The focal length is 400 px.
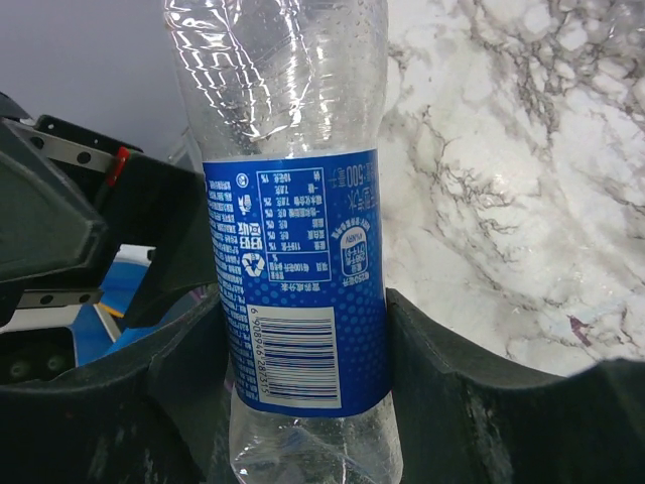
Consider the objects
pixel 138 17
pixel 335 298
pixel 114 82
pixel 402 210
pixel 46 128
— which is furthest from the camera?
pixel 114 82

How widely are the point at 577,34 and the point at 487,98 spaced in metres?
0.094

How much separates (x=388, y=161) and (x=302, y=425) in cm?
38.2

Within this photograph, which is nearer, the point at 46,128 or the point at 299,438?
the point at 299,438

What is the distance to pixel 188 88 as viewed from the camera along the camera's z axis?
0.107 metres

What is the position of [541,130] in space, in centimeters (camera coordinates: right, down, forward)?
(20.7, -10.9, 37.5)

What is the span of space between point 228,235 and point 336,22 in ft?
0.211

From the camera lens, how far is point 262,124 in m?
0.105

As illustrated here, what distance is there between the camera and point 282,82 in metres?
0.104

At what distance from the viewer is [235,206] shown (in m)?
0.105

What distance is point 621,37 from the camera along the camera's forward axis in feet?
1.155

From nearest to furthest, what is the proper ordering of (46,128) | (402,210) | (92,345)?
(46,128)
(402,210)
(92,345)

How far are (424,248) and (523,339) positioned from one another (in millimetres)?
128

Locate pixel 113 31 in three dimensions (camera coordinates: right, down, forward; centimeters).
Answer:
(-27.7, -27.8, 50.8)

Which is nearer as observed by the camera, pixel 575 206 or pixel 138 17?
pixel 575 206

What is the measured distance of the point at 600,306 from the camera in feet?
1.073

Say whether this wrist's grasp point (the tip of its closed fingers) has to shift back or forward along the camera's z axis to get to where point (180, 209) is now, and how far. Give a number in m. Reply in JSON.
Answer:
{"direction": "forward", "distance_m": 0.070}

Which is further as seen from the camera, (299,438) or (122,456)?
(299,438)

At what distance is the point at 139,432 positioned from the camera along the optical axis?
69 millimetres

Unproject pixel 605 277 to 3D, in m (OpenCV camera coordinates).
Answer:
(0.235, 0.028, 0.328)

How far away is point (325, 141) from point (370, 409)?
8.2 centimetres

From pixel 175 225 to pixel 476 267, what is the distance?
0.288 metres

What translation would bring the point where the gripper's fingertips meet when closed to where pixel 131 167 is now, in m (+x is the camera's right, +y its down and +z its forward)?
(-0.087, -0.056, 0.038)

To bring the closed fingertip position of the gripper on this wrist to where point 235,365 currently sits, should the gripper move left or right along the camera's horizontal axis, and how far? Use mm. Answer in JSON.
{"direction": "left", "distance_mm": 22}

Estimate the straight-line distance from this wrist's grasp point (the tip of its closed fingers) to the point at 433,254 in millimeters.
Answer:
290

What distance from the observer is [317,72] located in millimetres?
104

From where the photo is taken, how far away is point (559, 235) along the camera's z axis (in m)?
0.352
